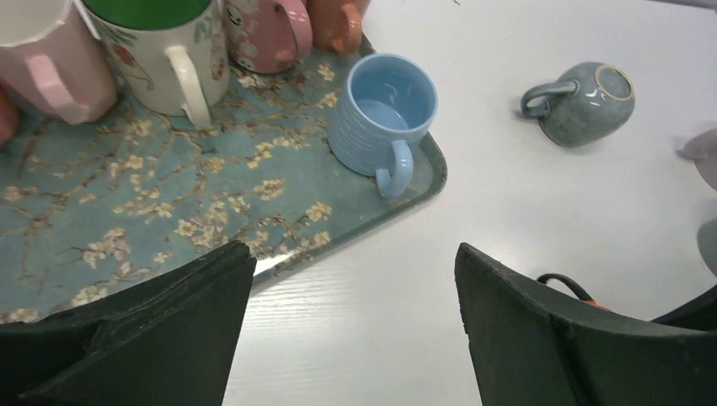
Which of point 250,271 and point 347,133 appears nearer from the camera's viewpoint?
point 250,271

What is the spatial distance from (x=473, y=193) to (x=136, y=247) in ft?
1.157

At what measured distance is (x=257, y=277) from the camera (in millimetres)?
341

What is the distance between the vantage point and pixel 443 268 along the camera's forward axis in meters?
0.391

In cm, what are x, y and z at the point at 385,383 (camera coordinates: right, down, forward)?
(2.0, 16.3, 33.7)

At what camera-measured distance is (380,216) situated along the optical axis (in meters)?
0.391

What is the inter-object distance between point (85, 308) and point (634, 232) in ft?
1.854

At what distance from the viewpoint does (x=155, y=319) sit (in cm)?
8.3

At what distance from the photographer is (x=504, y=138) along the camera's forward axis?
47.3 cm

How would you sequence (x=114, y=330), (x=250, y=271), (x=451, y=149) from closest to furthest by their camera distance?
(x=114, y=330)
(x=250, y=271)
(x=451, y=149)

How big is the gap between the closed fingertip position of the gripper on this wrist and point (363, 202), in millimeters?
243

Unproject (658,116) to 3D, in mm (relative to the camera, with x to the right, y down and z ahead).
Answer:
(454, -140, 558)

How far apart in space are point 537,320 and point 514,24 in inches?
23.70

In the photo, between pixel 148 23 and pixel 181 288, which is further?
pixel 148 23

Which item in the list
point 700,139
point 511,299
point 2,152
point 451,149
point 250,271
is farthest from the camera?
point 700,139

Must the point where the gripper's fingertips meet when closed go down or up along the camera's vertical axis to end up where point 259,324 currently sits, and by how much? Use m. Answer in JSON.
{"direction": "down", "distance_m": 0.090}

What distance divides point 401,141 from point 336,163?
8.9 cm

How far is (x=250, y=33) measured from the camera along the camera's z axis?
0.358 metres

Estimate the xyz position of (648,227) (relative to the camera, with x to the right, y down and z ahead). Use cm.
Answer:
(37.5, 2.7, 47.6)

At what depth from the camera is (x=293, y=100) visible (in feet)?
1.359

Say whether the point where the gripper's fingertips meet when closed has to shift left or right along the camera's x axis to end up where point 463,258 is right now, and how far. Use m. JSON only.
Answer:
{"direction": "right", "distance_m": 0.042}

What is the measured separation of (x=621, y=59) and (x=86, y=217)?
0.758 meters

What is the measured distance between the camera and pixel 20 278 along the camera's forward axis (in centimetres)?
29.8

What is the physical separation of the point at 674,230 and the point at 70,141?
0.714 m

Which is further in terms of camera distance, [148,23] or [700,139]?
[700,139]

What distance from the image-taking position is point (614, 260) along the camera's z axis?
446 mm

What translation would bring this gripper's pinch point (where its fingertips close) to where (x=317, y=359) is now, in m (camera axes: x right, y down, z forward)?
(-0.037, 0.121, 0.182)
